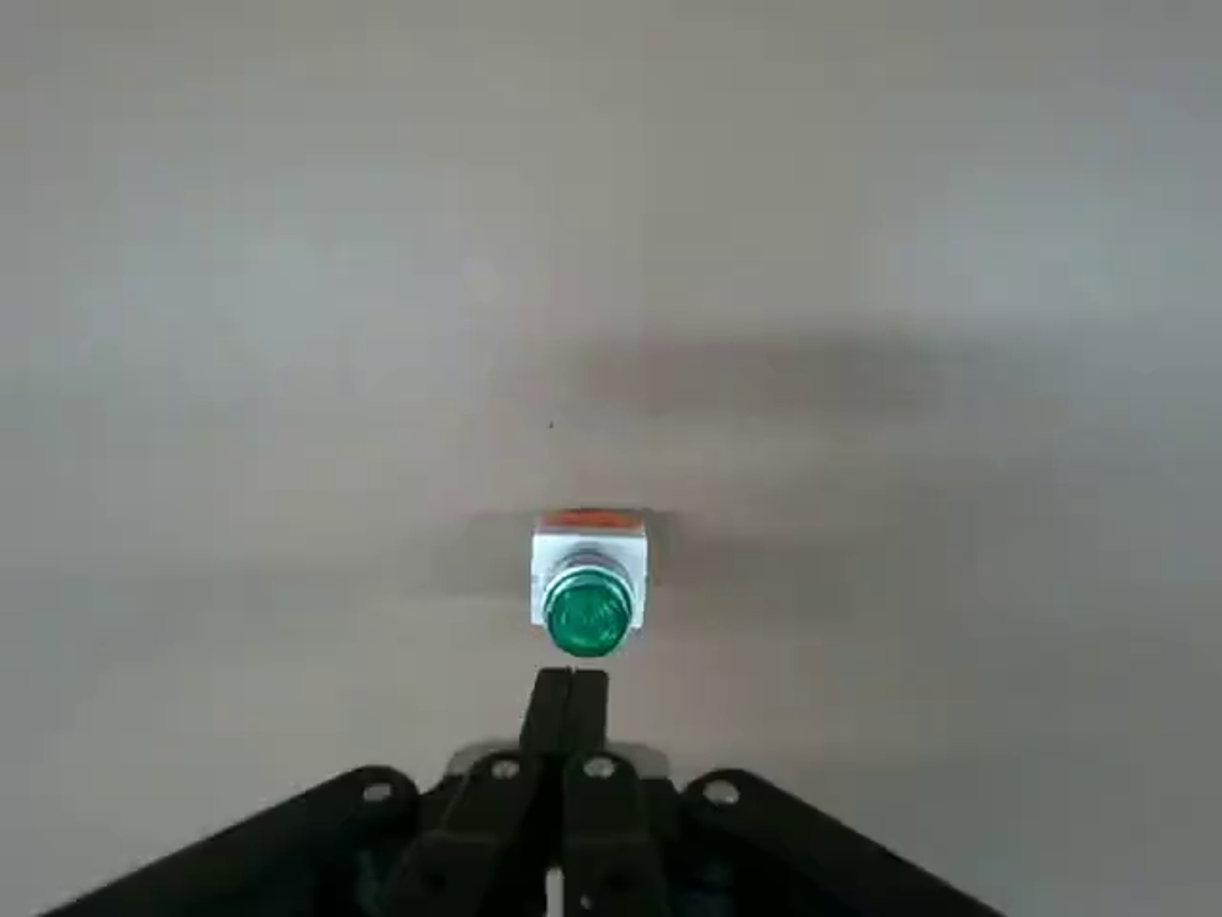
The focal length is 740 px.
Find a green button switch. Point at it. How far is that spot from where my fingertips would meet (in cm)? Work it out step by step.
Where the fingertips would meet: pixel (575, 709), depth ≈ 15.6 cm
Green button switch: pixel (587, 602), depth ≈ 21.0 cm
Forward = object depth - fingertip depth = 21.0 - 15.6 = 5.4 cm
Right of the fingertips ≈ 0.1 cm
Down from the fingertips ≈ -1.3 cm
Distance = sqrt(forward^2 + right^2 + down^2) = sqrt(5.4^2 + 0.1^2 + (-1.3)^2) = 5.6 cm
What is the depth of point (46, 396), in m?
0.263
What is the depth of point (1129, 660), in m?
0.293
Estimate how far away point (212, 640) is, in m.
0.281
